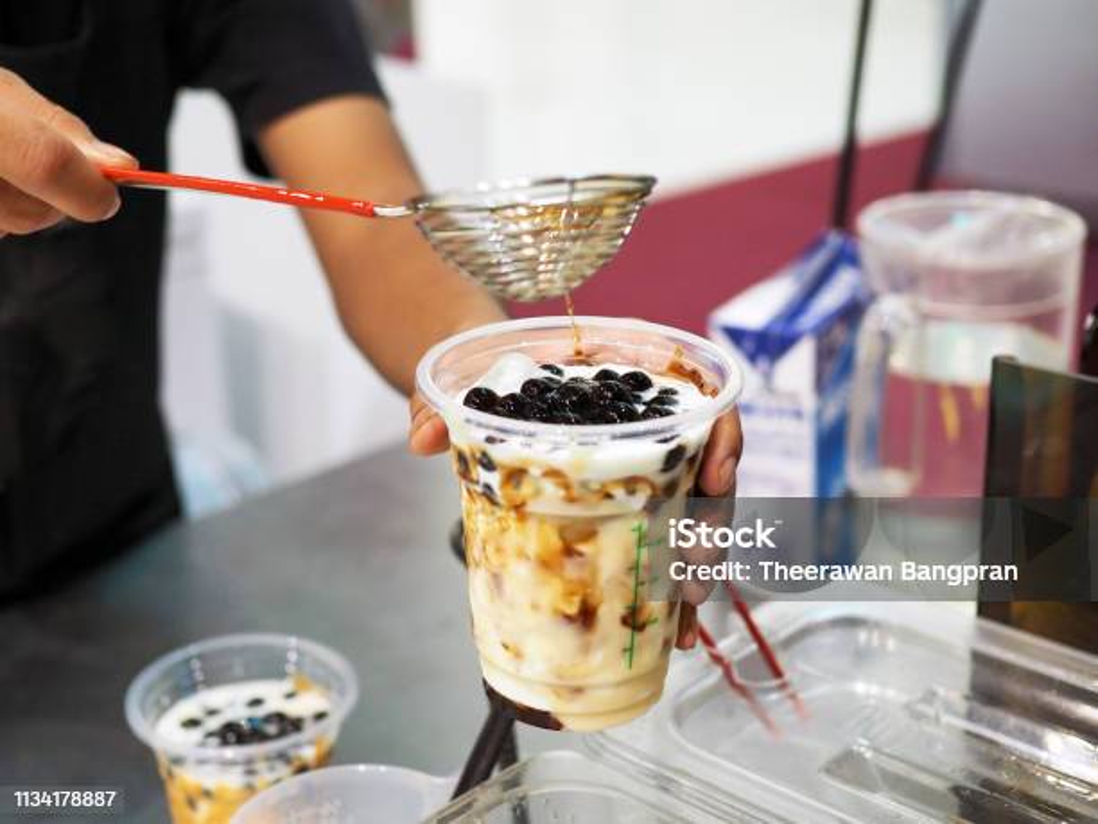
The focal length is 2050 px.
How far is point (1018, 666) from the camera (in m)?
0.889
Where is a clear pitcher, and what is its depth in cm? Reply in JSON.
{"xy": [951, 329], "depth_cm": 118.3}
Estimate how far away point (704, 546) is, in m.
0.790
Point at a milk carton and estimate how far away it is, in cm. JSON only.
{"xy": [795, 370], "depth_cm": 109.7}
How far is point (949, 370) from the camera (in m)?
1.188
